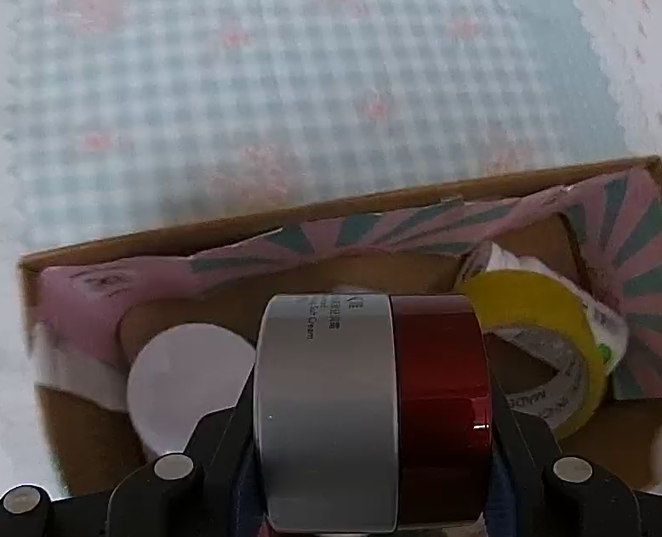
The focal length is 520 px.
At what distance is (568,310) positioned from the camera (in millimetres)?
248

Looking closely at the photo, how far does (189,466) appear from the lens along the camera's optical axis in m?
0.087

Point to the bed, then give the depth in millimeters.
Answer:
(203, 0), 312 millimeters

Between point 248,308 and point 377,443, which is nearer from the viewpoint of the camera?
point 377,443

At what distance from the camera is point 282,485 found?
9.6 cm

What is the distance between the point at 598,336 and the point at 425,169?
0.484ft

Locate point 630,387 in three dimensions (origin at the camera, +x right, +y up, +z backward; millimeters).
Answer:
(187, -77, -289)

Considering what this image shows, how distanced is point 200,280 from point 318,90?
0.488 ft

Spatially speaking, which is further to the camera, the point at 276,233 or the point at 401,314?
the point at 276,233

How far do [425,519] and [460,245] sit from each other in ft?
0.709

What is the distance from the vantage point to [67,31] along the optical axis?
0.288 metres

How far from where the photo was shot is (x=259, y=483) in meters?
0.097

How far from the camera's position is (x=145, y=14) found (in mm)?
301

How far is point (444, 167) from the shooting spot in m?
0.328

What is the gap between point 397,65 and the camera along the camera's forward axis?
13.12 inches

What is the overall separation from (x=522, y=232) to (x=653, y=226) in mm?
87

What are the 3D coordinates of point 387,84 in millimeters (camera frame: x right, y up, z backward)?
(36, 120, -329)
